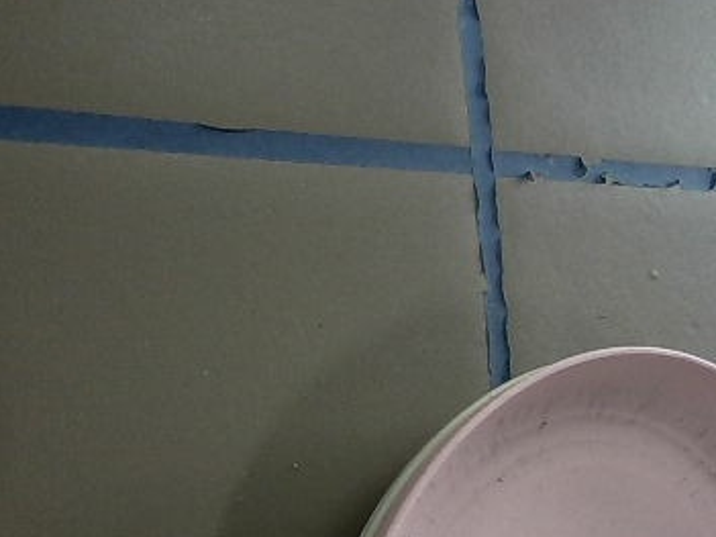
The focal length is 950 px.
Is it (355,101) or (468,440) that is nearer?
(468,440)

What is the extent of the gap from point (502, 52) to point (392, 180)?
74 millimetres

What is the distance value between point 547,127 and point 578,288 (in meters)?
0.063

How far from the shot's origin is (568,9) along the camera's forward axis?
1.237 ft

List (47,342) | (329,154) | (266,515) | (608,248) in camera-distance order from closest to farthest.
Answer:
(47,342), (266,515), (329,154), (608,248)

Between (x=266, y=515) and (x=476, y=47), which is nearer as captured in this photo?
(x=266, y=515)

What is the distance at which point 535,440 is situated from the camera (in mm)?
308

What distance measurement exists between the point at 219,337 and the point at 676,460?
169mm

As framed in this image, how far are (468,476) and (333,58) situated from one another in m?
0.145

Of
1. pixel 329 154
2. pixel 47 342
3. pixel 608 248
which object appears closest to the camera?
pixel 47 342

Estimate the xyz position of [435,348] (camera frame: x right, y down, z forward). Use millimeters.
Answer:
(27, 27, 325)

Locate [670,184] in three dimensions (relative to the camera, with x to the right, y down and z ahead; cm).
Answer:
(13.0, -3.5, 39.1)

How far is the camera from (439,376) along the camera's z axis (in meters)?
0.324

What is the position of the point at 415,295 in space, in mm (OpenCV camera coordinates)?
(20, 9, 324)

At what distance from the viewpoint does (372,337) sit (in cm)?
31.4

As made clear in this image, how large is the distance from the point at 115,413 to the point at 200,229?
2.37 inches

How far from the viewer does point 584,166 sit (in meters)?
0.369

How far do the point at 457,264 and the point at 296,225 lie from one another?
6.2cm

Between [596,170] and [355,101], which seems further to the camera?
[596,170]

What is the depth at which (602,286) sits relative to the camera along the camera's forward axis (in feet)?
1.195

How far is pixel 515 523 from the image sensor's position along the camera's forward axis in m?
0.308

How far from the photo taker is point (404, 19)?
0.339m

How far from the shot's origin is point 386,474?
0.308 metres
